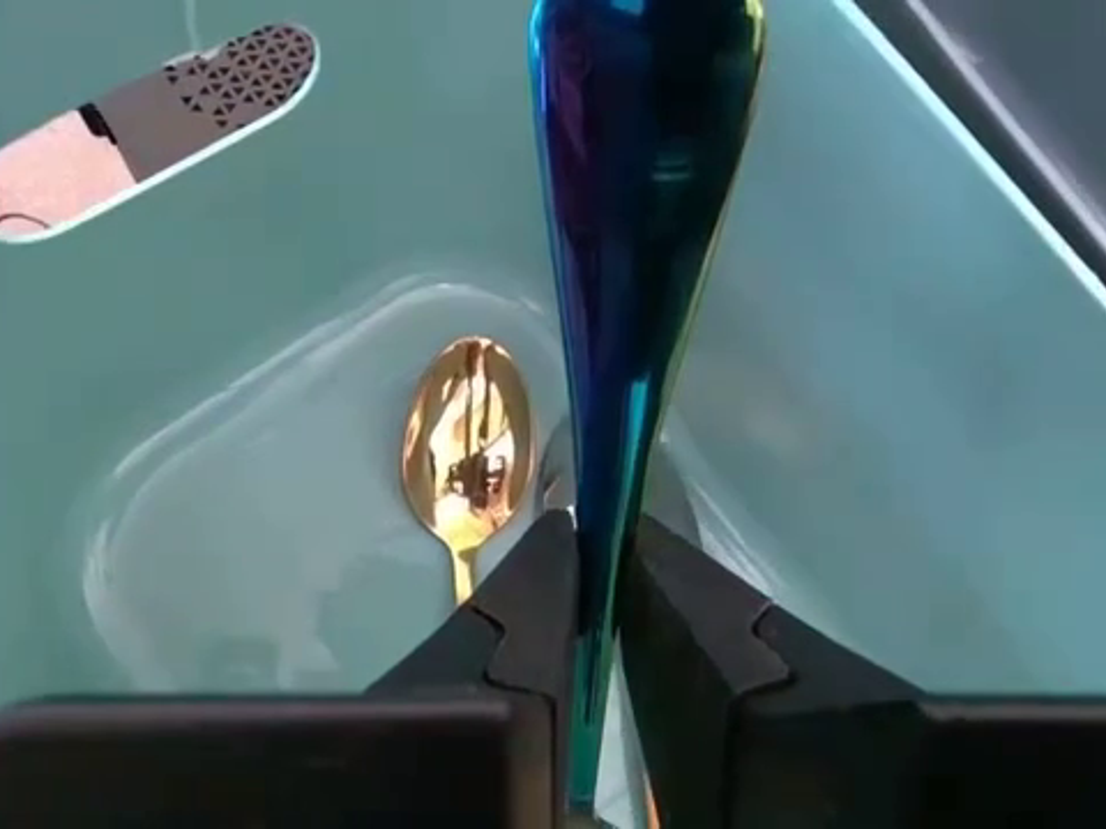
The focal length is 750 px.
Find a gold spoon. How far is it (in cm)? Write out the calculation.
Position in the image: (468, 424)
Opposite edges: (402, 470), (531, 470)
Span in the image = 531 − 402 = 129 px
Physical span ≈ 3.3 cm
Depth = focal length × physical span ÷ span in the image = 750 × 3.3 ÷ 129 = 19.2 cm
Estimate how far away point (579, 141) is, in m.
0.07
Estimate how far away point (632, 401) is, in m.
0.08
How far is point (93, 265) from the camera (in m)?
0.13
